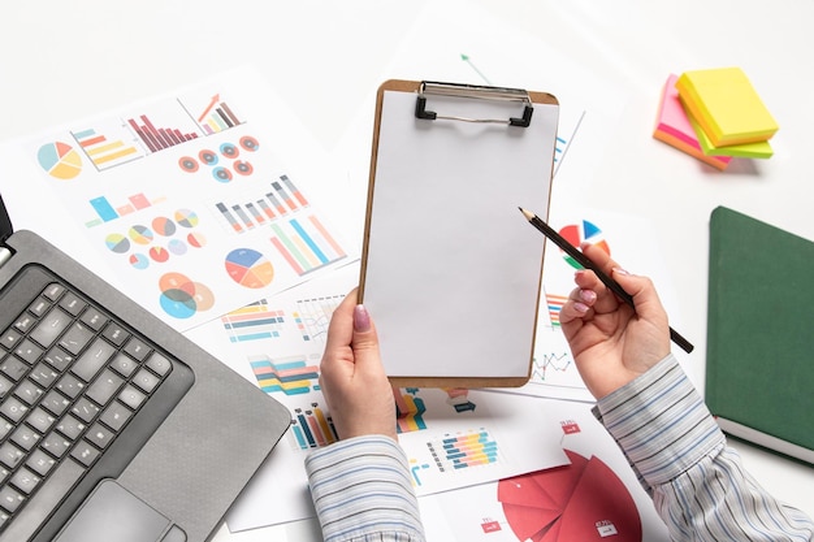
| 3D dist the wooden clipboard seen at (458,230) to pixel (85,209) | 303mm |
| farther item, the yellow sticky note seen at (726,105) vs the black pencil seen at (596,271) | the yellow sticky note |
| larger camera distance pixel (328,5) or pixel (85,209) | pixel (328,5) |
| the metal clip on clipboard seen at (476,95) vs pixel (600,40) nearer camera | the metal clip on clipboard seen at (476,95) |
| camera range to the wooden clipboard seen at (458,230) | 973mm |
